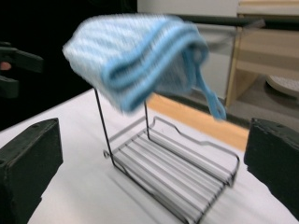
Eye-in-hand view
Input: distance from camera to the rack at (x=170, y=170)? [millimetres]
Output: Roughly 397mm from the viewpoint.
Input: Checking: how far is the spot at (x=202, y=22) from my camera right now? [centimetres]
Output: 109cm.
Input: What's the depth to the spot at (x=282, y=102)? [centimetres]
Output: About 162cm.
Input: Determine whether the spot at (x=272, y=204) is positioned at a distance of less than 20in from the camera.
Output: yes
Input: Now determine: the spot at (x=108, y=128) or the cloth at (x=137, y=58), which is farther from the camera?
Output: That's the spot at (x=108, y=128).
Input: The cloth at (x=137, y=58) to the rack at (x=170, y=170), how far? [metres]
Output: I'd say 0.28m.
